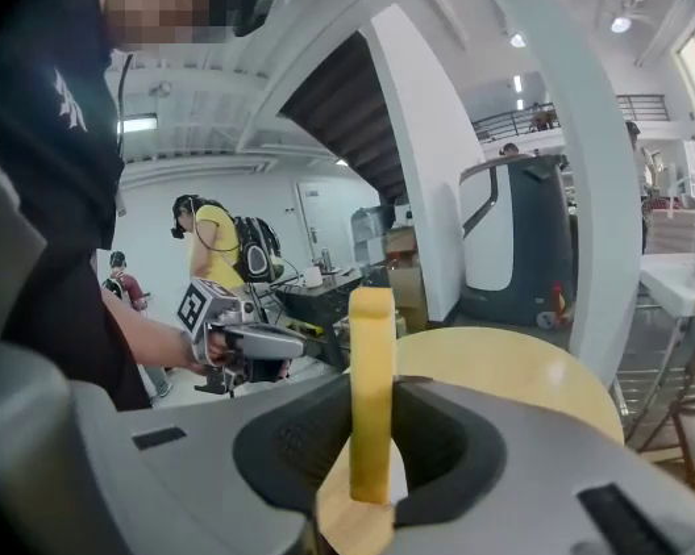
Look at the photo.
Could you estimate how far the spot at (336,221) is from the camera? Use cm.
410.7
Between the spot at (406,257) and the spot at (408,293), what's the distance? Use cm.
50.0
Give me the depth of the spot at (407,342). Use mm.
560
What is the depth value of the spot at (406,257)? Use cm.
161.1
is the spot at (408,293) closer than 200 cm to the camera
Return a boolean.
True
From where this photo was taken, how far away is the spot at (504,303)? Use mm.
969
